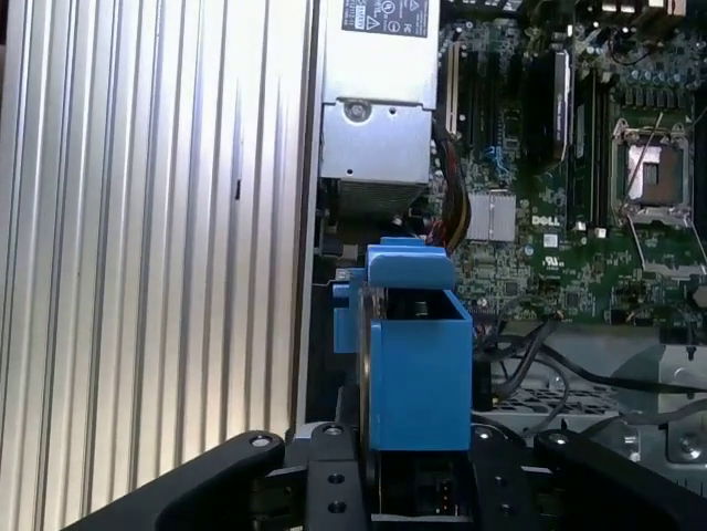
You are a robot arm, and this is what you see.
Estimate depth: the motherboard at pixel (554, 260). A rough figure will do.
0.41 m
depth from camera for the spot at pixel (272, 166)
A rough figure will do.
0.40 m
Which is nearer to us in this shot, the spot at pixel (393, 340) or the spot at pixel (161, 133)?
The spot at pixel (393, 340)
